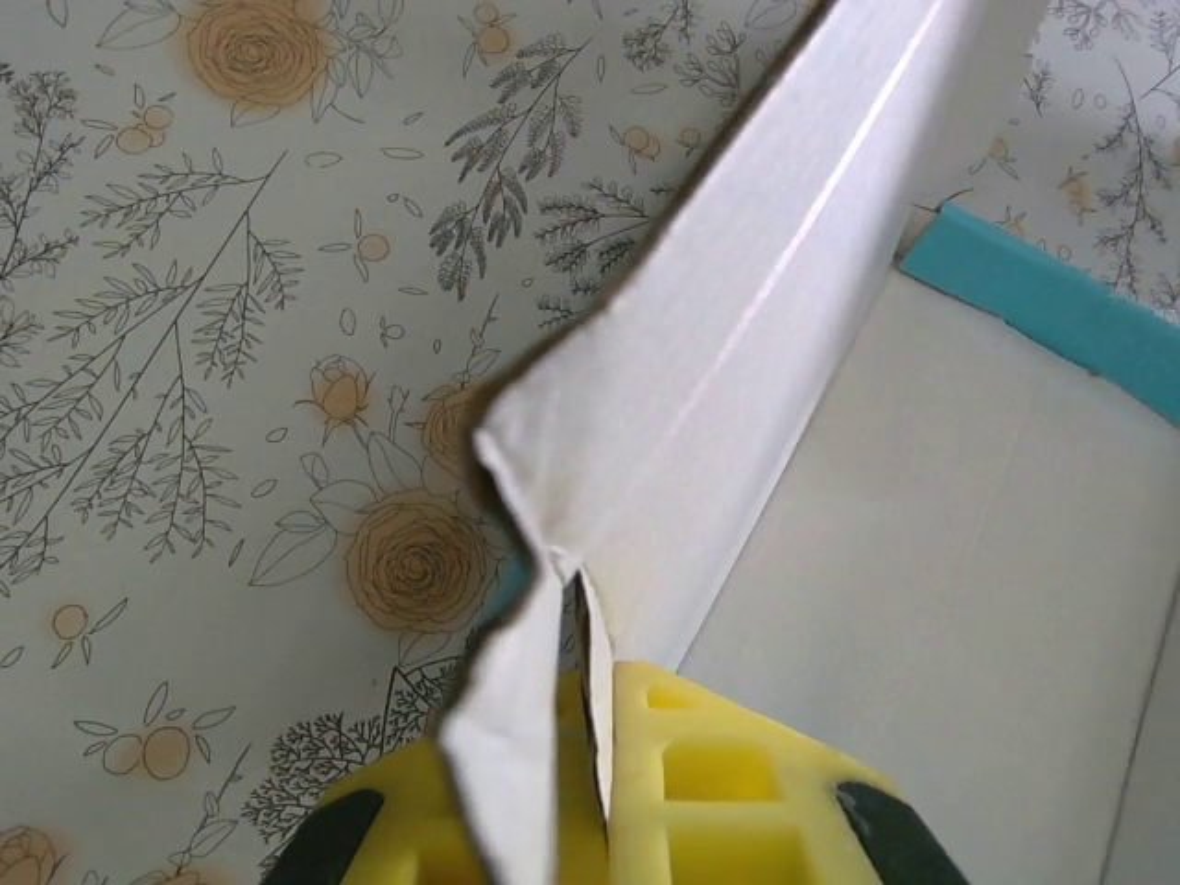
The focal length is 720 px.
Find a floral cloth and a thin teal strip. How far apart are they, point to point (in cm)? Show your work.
Floral cloth: at (292, 220), depth ≈ 22.0 cm
Thin teal strip: at (965, 257), depth ≈ 24.3 cm
Difference in the image plane ≈ 21.9 cm
Depth difference = 24.3 - 22.0 = 2.3 cm
Total distance = sqrt(difference in the image plane^2 + depth difference^2) = sqrt(21.9^2 + 2.3^2) = 22.0 cm
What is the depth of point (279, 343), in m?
0.21
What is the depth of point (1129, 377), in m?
0.25
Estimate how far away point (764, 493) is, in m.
0.22
